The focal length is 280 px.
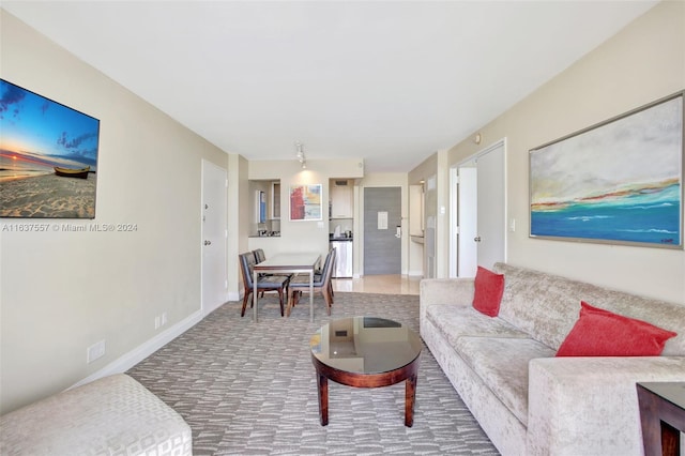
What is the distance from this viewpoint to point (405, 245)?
6.53 m

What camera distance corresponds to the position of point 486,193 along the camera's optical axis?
133 inches

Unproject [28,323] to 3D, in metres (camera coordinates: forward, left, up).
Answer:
(1.61, 1.79, -0.55)

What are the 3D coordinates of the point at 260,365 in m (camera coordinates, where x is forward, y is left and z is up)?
(2.42, 0.70, -1.18)

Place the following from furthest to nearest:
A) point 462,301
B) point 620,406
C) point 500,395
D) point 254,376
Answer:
point 462,301, point 254,376, point 500,395, point 620,406

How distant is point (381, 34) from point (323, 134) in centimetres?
193

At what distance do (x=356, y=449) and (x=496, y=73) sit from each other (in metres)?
2.65

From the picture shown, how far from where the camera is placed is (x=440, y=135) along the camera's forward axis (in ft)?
12.0

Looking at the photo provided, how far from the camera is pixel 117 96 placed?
7.38ft

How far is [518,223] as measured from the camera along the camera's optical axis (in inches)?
105

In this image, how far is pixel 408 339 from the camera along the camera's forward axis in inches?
77.8

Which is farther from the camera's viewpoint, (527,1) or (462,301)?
(462,301)

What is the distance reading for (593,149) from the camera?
1849 mm

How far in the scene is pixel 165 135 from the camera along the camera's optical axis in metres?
2.87

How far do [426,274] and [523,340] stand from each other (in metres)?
3.51

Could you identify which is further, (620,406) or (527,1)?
(527,1)

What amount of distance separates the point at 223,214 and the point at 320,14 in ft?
11.0

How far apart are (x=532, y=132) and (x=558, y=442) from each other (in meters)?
2.34

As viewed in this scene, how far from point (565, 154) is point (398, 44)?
146cm

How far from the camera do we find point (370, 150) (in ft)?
14.4

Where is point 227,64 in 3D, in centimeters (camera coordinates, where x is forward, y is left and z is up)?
(198, 81, 114)

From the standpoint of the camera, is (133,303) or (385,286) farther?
(385,286)

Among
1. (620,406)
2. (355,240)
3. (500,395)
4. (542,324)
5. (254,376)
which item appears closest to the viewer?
(620,406)
